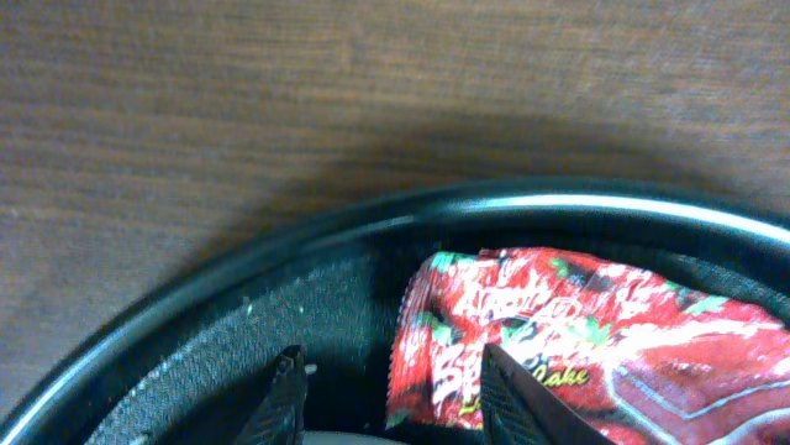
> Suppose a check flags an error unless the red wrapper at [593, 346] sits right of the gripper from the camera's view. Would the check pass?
yes
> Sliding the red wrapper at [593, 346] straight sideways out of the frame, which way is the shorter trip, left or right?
right
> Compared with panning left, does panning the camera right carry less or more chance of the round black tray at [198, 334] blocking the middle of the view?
less
